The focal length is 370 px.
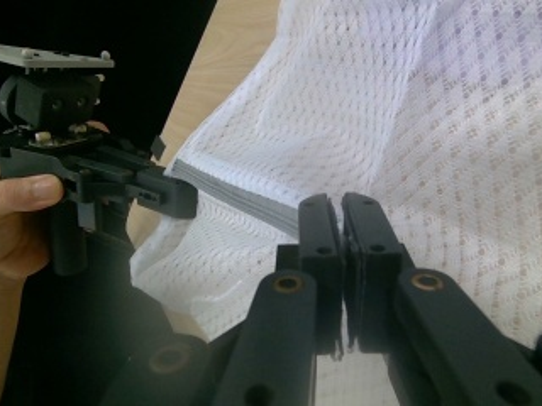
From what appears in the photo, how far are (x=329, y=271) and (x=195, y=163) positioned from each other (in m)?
0.158

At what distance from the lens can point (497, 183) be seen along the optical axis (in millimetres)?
121

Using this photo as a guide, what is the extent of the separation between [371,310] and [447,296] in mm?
18

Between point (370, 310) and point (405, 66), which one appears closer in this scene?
point (370, 310)

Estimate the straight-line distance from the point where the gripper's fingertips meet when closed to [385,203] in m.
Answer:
0.051

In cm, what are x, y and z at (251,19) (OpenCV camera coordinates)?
(-1.8, -17.6, 35.4)

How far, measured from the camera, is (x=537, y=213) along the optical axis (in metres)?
0.112

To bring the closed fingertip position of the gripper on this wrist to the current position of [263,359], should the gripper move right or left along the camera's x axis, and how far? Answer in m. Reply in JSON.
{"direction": "left", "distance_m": 0.020}

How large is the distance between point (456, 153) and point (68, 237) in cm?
26.3

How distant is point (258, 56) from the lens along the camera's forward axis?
317 millimetres

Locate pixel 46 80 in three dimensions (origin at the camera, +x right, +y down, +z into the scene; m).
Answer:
(-0.127, -0.070, 0.221)

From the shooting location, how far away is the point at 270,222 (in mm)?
182

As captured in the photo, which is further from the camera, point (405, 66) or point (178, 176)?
point (178, 176)

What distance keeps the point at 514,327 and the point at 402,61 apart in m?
0.116

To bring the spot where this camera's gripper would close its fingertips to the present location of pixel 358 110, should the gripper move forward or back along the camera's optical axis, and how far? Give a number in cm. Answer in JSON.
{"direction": "forward", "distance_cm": 6.9}

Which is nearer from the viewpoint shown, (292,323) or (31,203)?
(292,323)

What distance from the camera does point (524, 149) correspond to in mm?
114

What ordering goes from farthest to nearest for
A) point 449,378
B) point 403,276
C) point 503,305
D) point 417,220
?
1. point 417,220
2. point 503,305
3. point 403,276
4. point 449,378

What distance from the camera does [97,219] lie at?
0.242 m

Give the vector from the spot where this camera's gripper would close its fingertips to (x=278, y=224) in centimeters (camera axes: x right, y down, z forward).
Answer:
(-1.5, 0.4, 6.6)

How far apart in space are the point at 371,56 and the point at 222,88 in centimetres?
21.3

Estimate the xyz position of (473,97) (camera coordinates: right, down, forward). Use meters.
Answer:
(0.074, -0.039, 0.129)

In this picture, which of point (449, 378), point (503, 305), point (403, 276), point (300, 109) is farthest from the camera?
point (300, 109)

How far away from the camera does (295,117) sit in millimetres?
211

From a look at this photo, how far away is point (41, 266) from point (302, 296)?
287 mm

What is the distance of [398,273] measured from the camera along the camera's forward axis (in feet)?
0.239

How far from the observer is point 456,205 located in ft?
0.432
